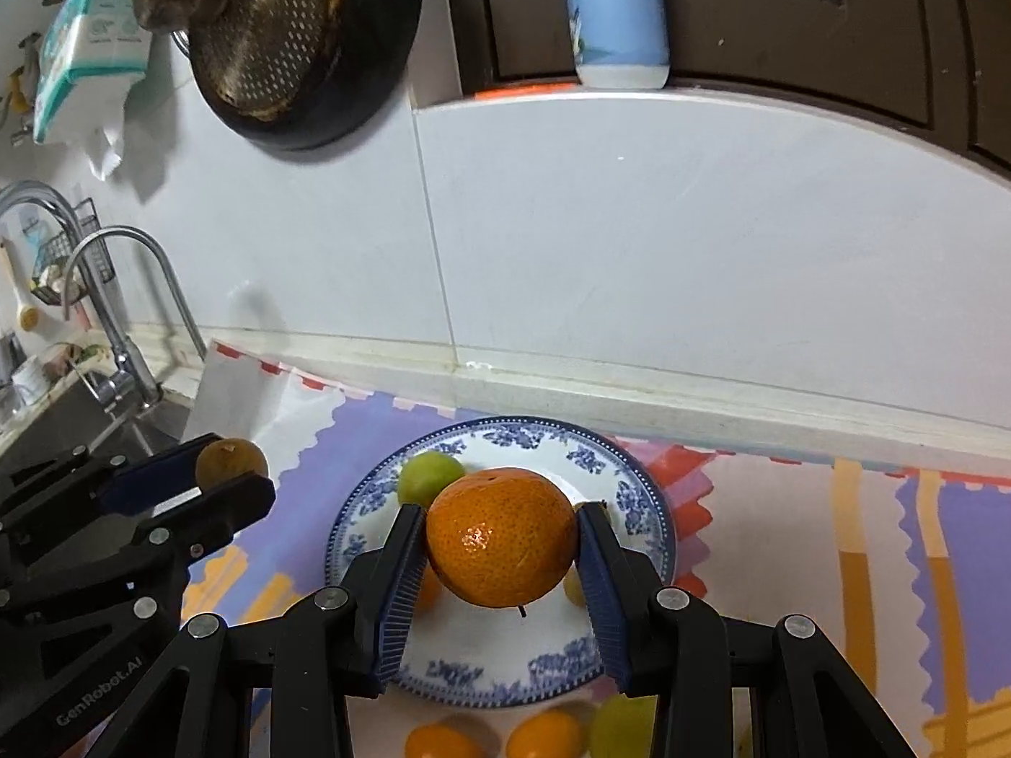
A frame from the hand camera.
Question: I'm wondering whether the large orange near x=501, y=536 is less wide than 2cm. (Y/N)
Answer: N

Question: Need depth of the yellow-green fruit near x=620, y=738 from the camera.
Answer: ~13.7cm

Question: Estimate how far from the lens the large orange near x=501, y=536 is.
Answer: ~9.8cm

